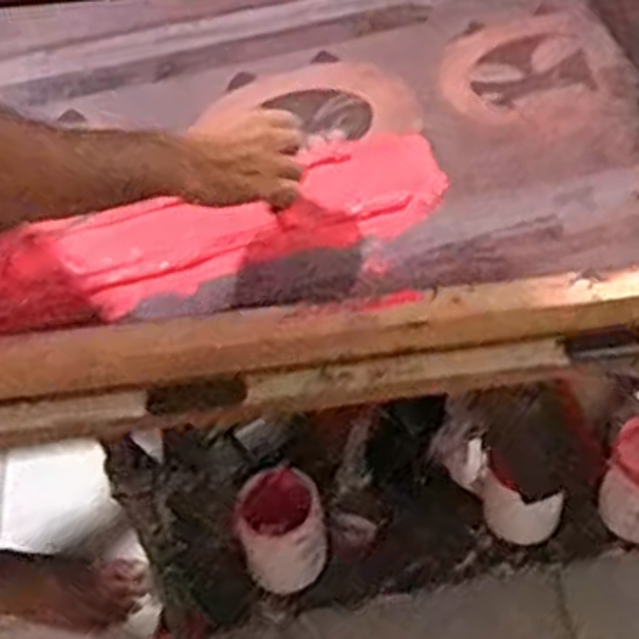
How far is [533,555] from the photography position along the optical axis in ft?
4.831

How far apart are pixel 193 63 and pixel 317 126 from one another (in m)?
0.176

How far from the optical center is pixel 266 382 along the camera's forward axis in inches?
37.88

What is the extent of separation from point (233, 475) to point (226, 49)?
0.606m

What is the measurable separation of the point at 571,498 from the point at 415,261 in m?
0.567

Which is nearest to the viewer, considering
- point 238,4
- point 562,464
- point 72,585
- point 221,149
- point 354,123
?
point 221,149

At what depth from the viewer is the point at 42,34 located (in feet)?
4.161

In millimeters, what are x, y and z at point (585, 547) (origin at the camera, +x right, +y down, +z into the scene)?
(356, 300, 1482)

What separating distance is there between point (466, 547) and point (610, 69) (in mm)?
675

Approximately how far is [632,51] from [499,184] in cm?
24.4

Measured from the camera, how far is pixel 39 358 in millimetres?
947

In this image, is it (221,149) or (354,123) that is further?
(354,123)

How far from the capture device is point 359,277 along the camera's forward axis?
3.379 ft

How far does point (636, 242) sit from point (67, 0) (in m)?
0.732

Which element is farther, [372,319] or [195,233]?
[195,233]

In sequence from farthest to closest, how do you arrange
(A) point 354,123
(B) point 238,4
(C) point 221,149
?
(B) point 238,4 → (A) point 354,123 → (C) point 221,149

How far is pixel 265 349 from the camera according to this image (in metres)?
0.936

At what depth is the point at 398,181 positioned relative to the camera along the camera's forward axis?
3.589 ft

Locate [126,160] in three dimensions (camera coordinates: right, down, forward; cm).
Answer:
(-15.6, -13.1, 89.6)

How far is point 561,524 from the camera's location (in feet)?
4.803

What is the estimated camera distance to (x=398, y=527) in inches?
59.72

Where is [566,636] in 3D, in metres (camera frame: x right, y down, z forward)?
(0.350, 0.442, 1.589)

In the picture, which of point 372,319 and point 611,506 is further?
point 611,506
